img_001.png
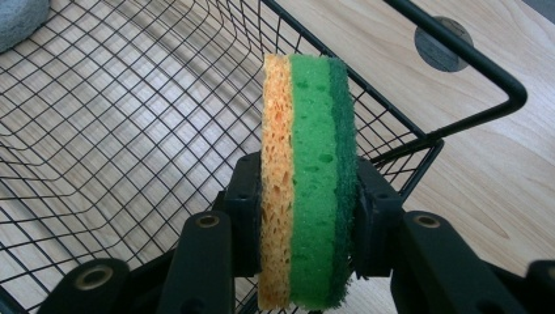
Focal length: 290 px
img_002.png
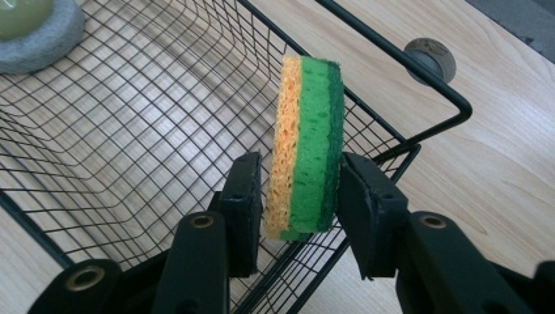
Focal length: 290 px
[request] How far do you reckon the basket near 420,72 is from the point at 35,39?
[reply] Around 9.4 inches
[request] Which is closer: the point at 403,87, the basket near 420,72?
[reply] The basket near 420,72
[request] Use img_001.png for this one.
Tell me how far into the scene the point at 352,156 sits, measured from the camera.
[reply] Around 3.2 inches
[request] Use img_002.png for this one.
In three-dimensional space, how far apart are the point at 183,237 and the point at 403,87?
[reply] Around 9.1 inches
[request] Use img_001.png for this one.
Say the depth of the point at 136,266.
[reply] Around 6.4 inches
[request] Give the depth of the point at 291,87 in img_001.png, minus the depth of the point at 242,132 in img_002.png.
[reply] -5.1 inches
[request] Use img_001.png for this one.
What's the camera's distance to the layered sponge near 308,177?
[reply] Around 3.0 inches
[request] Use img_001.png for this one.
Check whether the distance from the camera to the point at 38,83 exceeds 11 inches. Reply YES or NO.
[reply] NO
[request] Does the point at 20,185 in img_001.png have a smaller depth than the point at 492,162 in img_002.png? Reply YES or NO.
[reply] YES
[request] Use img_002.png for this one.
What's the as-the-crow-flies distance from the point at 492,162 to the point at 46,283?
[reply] Around 13.1 inches
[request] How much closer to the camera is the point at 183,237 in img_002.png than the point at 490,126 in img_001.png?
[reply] 5.7 inches
